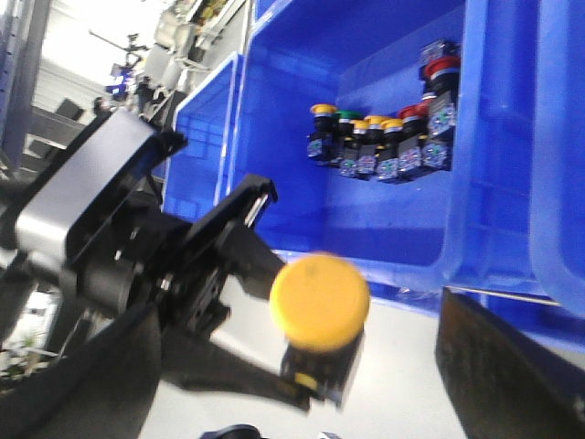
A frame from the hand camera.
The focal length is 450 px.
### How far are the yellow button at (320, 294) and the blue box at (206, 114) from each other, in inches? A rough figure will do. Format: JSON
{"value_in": 36}

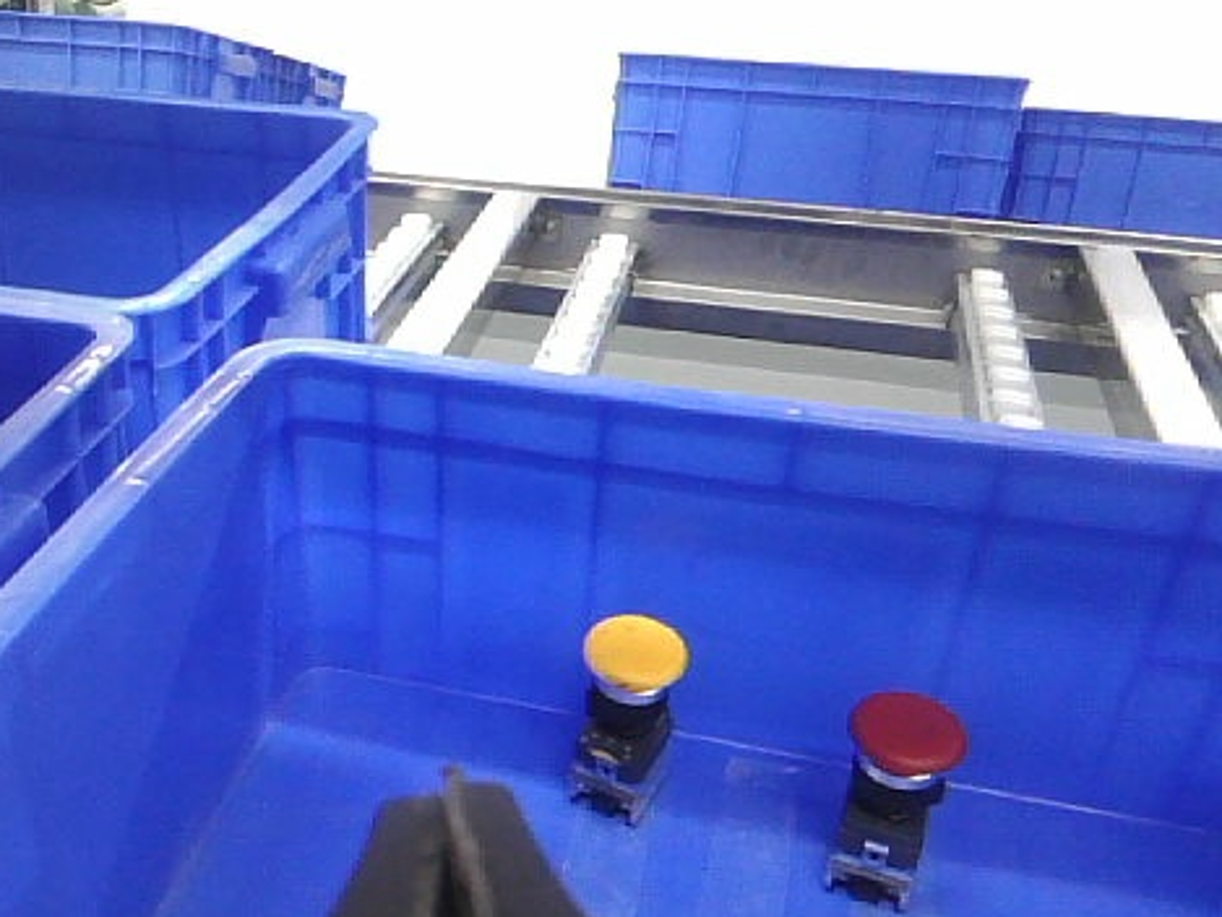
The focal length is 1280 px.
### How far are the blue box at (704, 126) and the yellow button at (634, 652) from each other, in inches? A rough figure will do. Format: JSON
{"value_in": 46}

